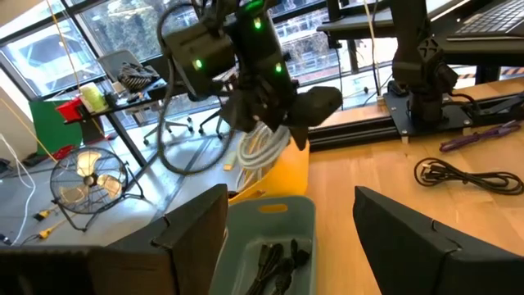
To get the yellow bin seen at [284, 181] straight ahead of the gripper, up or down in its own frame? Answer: down
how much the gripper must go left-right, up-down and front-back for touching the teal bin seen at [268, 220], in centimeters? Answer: left: 0.5 cm, then down: 19.3 cm, then forward: 26.0 cm
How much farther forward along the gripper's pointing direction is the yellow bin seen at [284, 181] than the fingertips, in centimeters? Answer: 30.0 cm
